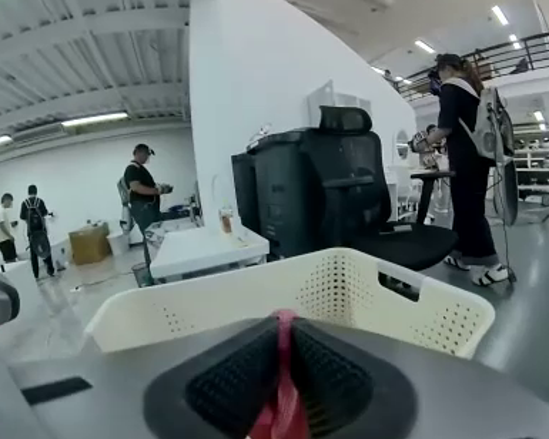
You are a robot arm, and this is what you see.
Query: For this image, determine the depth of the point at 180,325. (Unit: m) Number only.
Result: 0.28
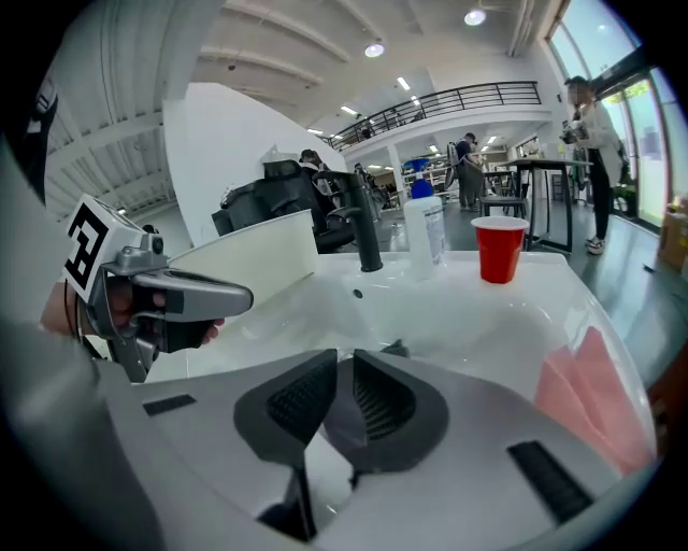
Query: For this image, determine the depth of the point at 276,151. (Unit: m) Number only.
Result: 2.15
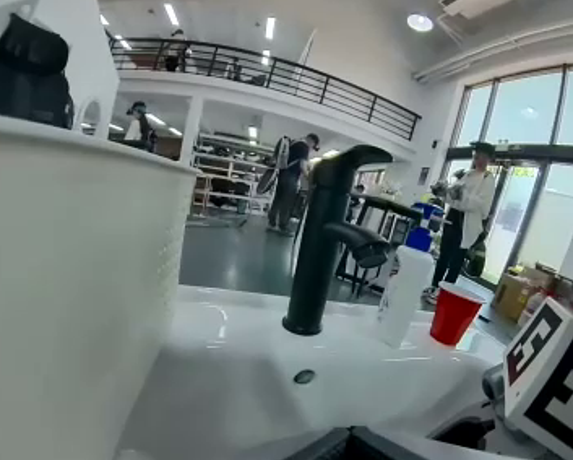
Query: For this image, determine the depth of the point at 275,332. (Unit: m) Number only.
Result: 0.25
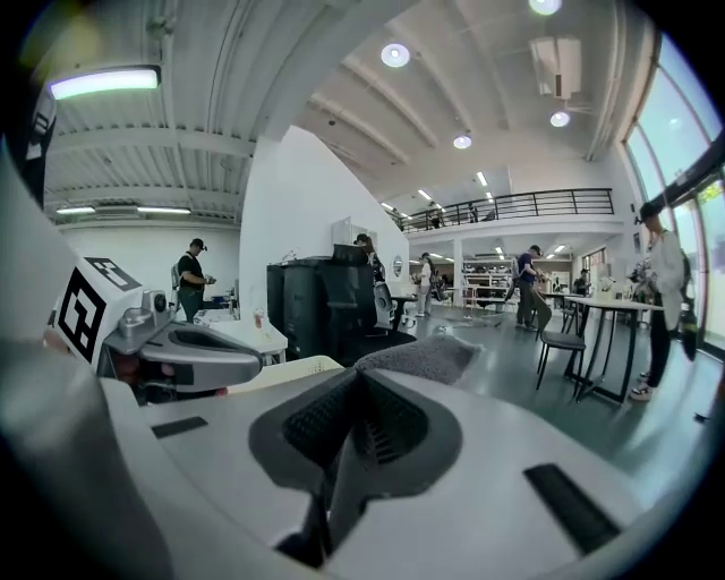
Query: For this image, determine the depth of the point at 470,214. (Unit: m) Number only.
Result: 5.05
